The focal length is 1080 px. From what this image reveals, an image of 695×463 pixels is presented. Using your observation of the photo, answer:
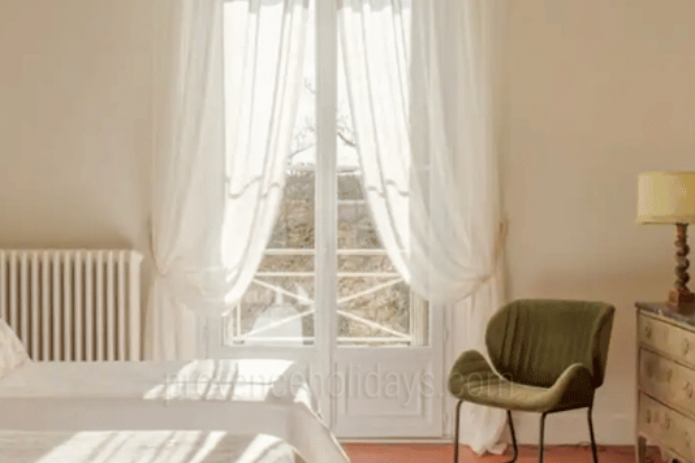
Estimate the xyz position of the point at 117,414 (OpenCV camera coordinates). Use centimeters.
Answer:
(-91, 72, 431)

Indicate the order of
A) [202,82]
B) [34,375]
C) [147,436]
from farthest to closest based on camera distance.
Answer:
[202,82] > [34,375] > [147,436]

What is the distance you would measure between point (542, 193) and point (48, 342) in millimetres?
2936

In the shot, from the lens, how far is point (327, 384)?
631cm

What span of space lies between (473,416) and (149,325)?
1.90 meters

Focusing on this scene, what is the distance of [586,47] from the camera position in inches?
245

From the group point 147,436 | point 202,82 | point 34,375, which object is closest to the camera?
point 147,436

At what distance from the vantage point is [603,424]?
629 centimetres

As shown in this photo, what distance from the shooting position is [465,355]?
18.7 ft

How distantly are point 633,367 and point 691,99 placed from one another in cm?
159

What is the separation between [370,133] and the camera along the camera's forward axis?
6.12 m

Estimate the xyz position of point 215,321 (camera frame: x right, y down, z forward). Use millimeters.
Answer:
(-771, 526, 6320)

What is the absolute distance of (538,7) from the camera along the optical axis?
6209 millimetres

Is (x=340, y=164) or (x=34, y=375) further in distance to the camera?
(x=340, y=164)

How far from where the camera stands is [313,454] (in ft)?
14.6

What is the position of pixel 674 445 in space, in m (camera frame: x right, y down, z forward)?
(1.56, 1.02, 5.22)

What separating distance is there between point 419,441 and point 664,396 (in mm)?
1540

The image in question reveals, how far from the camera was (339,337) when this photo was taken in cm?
634

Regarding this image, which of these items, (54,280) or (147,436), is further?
(54,280)

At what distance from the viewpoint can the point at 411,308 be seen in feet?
20.8

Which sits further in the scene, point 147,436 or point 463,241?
point 463,241

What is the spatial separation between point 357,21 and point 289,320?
1.78m

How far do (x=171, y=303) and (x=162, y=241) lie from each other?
36cm
